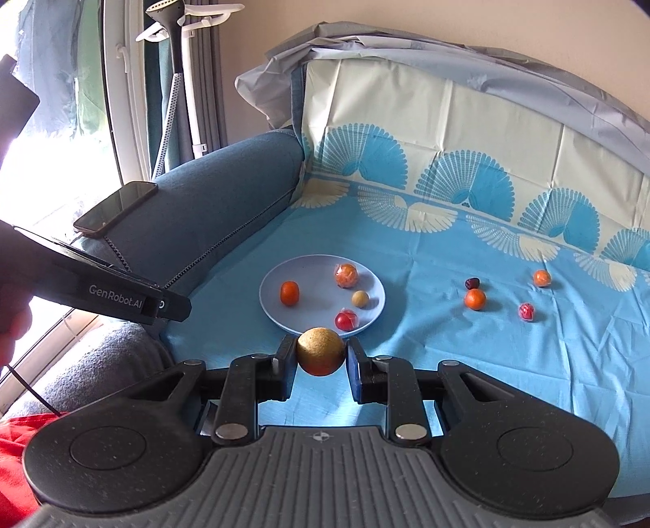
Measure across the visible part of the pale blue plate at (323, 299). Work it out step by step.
Real size: about 19.1 cm
Edges: (259, 291), (385, 299)
Apparent size = sqrt((385 - 259)^2 + (299 - 291)^2) = 126 px
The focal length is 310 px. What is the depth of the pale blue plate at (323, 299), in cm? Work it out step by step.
Depth = focal length * real size / apparent size = 310 * 19.1 / 126 = 47.0 cm
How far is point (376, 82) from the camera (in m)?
0.649
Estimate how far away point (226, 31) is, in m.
0.825
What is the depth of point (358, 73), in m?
0.656
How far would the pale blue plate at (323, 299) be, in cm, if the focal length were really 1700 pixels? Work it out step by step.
Depth = focal length * real size / apparent size = 1700 * 19.1 / 126 = 257.7 cm
